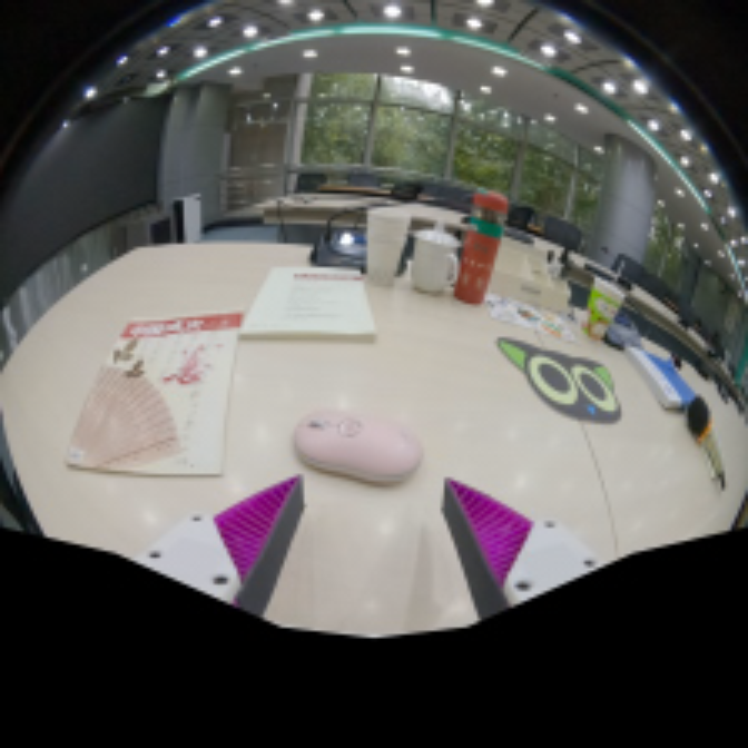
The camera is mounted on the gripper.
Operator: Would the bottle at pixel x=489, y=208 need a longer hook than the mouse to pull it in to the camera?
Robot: Yes.
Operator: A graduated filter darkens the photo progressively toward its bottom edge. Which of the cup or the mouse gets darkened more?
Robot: The mouse.
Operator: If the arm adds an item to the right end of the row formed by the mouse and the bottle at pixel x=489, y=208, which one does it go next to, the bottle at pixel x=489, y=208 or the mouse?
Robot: The bottle.
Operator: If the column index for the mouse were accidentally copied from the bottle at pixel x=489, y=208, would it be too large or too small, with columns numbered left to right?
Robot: Too large.
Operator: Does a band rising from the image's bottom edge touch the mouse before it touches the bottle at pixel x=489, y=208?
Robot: Yes.
